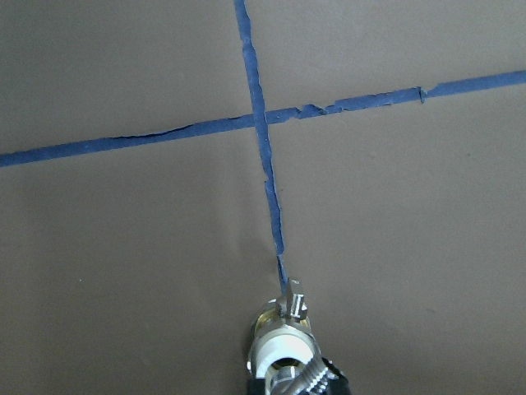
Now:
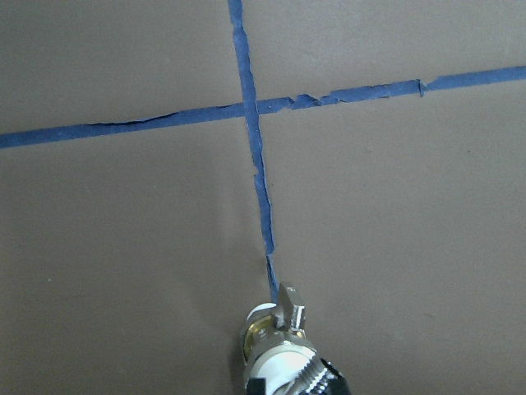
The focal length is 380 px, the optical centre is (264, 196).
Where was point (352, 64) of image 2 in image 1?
[355, 74]
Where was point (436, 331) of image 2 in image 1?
[438, 325]
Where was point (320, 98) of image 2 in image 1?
[325, 107]
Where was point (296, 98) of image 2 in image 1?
[302, 108]
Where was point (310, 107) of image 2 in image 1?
[316, 116]
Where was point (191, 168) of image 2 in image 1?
[205, 176]
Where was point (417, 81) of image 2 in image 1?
[418, 88]
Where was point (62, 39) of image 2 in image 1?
[85, 59]
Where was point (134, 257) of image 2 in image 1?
[156, 259]
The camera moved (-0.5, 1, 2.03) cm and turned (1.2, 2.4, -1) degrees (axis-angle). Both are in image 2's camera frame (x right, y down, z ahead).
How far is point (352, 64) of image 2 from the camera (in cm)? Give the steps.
In image 1: (355, 74)
Lens distortion: small
Corrected for the turn = (355, 74) rotated by (-1.2, -2.4, 1) degrees = (340, 85)
Disparity in y = 85 - 64 = 21 px
Pixels from centre = 85 - 196 = -111 px
Depth = (focal length × move down - pixels from centre × move ahead) / disparity = (380 × 1 - (-111) × 2.03) / 21 = (380 - (-225.33)) / 21 = 605.33 / 21 = 28.8 cm
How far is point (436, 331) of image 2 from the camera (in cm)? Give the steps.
In image 1: (438, 325)
Lens distortion: small
Corrected for the turn = (438, 325) rotated by (-1.2, -2.4, 1) degrees = (418, 334)
Disparity in x = 418 - 436 = -18 px
Pixels from centre = 418 - 264 = 154 px
Depth = (focal length × move right - pixels from centre × move ahead) / disparity = (380 × (-0.5) - 154 × 2.03) / (-18) = (-190 - 312.62) / (-18) = -502.62 / (-18) = 27.9 cm
